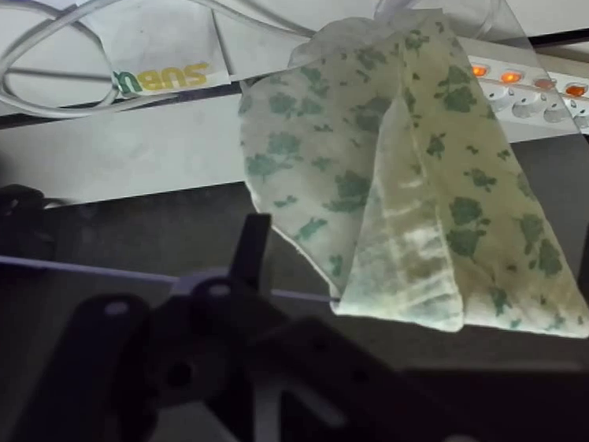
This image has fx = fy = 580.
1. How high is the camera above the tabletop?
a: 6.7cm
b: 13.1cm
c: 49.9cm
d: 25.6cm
c
